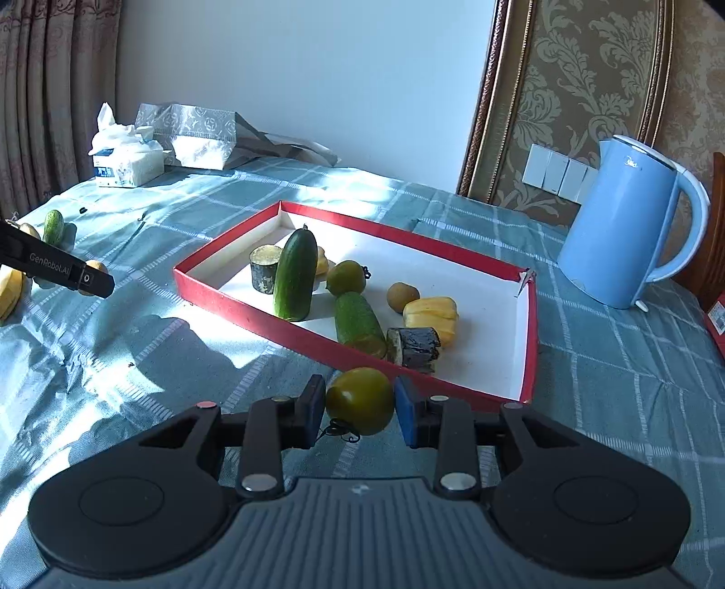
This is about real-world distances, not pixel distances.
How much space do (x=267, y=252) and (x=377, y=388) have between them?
20.9 centimetres

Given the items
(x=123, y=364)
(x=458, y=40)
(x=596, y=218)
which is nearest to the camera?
(x=123, y=364)

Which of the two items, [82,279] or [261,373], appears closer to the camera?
[82,279]

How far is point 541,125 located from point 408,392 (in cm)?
68.4

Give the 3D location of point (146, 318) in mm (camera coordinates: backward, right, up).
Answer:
(-264, -194, -15)

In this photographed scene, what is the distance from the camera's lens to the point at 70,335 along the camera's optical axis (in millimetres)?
225

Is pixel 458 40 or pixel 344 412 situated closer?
pixel 344 412

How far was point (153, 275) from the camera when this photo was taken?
309 millimetres

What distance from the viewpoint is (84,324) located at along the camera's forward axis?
236mm

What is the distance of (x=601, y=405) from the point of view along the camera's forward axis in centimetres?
24.8

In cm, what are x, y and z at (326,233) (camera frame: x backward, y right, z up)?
(-40.4, -4.0, 8.3)

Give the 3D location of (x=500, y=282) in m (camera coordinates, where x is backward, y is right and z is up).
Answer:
(-0.356, 0.156, 0.021)

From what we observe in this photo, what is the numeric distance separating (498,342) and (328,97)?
2.240 ft

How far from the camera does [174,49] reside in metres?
0.716

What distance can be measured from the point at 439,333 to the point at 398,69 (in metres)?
0.627

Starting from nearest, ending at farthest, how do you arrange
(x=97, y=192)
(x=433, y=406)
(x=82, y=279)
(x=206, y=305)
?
(x=433, y=406), (x=82, y=279), (x=206, y=305), (x=97, y=192)

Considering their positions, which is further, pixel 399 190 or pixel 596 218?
pixel 399 190

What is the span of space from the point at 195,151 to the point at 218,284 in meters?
0.412

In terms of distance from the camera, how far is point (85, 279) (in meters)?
0.166

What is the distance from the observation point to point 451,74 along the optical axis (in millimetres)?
575

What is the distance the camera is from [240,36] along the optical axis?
2.157ft

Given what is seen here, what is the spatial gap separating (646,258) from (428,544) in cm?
50.1

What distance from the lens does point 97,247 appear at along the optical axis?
0.339 meters
